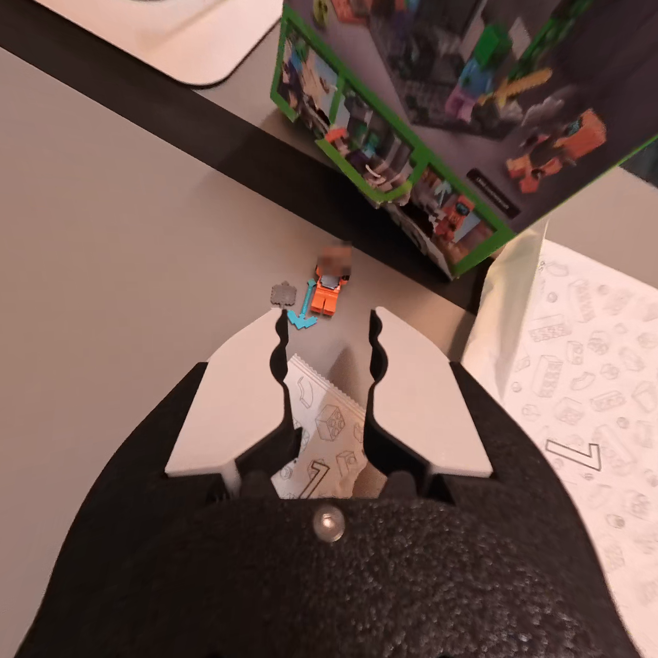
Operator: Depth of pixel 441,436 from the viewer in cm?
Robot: Close to 6.9 cm.
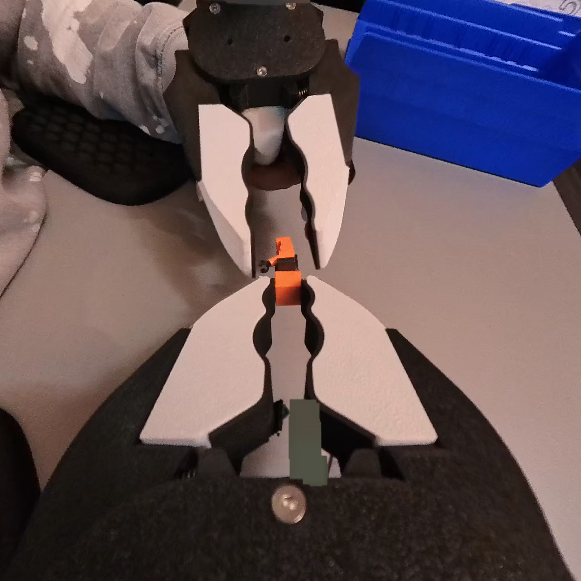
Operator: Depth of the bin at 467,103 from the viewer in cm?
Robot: Close to 30.6 cm.
